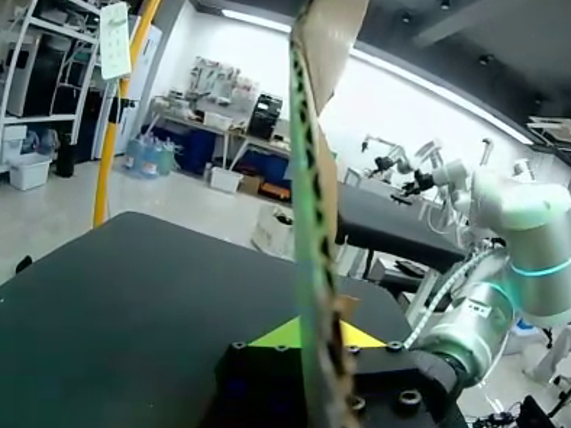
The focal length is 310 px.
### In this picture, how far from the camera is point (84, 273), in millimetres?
405 millimetres

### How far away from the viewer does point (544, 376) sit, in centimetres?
150.0 centimetres

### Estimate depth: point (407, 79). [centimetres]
416.2 centimetres

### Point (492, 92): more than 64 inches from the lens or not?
Yes

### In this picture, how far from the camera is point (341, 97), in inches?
168.9 inches

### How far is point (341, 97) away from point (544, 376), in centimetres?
431.1 centimetres

